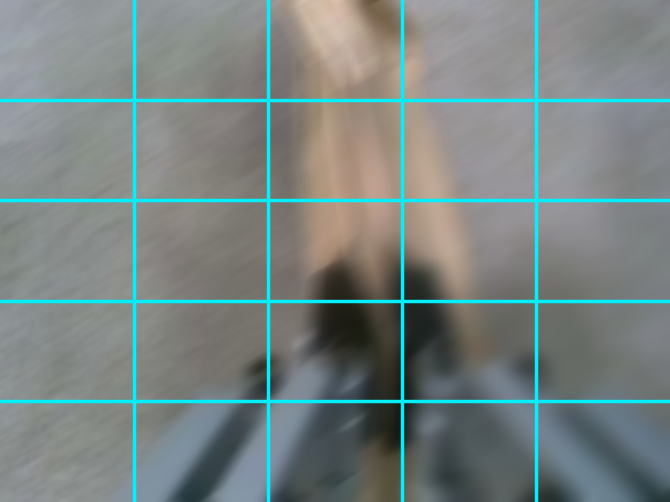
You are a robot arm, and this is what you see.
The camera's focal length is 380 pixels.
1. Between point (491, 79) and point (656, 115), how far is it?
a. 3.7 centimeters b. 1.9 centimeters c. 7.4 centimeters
c
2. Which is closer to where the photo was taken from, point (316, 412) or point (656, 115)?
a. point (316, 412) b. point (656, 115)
a
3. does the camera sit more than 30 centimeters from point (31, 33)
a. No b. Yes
a
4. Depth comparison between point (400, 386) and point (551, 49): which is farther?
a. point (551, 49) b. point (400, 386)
a
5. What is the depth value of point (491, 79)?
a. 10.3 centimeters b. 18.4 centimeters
b
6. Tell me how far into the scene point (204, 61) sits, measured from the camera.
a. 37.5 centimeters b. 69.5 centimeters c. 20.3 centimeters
c
